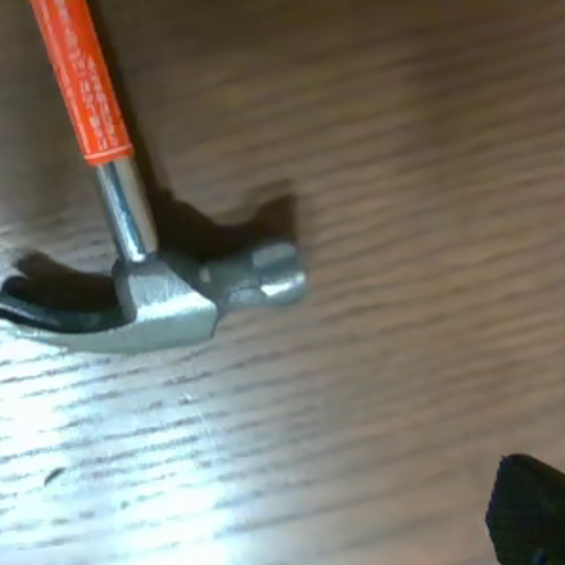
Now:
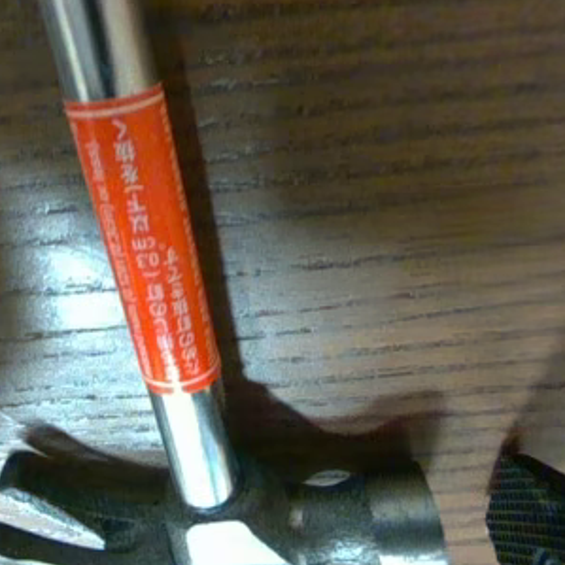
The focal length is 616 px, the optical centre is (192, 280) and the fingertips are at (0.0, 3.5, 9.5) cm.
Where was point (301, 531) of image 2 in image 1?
[209, 284]
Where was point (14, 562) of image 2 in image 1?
[19, 330]
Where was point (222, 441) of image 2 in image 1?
[146, 210]
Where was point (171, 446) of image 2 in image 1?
[111, 210]
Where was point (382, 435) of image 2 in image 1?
[259, 222]
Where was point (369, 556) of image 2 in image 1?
[256, 294]
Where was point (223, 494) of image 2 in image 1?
[152, 246]
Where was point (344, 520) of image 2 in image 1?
[237, 272]
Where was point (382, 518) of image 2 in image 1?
[260, 264]
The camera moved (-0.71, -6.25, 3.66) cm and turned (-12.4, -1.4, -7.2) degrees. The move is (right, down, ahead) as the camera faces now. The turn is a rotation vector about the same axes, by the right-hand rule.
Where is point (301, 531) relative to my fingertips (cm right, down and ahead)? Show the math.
In image 1: (209, 284)
Lens distortion: small
Corrected for the turn = (209, 284) rotated by (12.4, 1.4, 7.2) degrees = (233, 152)
Shift in y = 152 - 531 = -379 px
Pixels from centre = 152 - 280 = -128 px
Depth = (focal length × move down - pixels from centre × move ahead) / shift = (616 × (-6.25) - (-128) × 3.66) / (-379) = (-3850 - (-468.48)) / (-379) = -3381.52 / (-379) = 8.9 cm
Right of the camera = (x - centre x) × depth / focal length = (301 - 192) × 8.9 / 616 = 1.6 cm
Down from the camera = (y - centre y) × depth / focal length = (531 - 280) × 8.9 / 616 = 3.6 cm
Offset = (right, down, depth) - fingertips = (1.6, 3.6, 8.9) - (0.0, 3.5, 9.5) = (1.6, 0.1, -0.6) cm
Between the fingers? yes
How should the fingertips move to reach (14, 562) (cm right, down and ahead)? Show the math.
In image 1: (19, 330)
Lens distortion: small
Corrected for the turn = (19, 330) rotated by (12.4, 1.4, 7.2) degrees = (37, 175)
Shift in y = 175 - 562 = -387 px
Pixels from centre = 175 - 280 = -105 px
Depth = (focal length × move down - pixels from centre × move ahead) / shift = (616 × (-6.25) - (-105) × 3.66) / (-387) = (-3850 - (-384.3)) / (-387) = -3465.7 / (-387) = 9.0 cm
Right of the camera = (x - centre x) × depth / focal length = (14 - 192) × 9.0 / 616 = -2.6 cm
Down from the camera = (y - centre y) × depth / focal length = (562 - 280) × 9.0 / 616 = 4.1 cm
Offset = (right, down, depth) - fingertips = (-2.6, 4.1, 9.0) - (0.0, 3.5, 9.5) = (-2.6, 0.6, -0.5) cm
Between the fingers? maybe
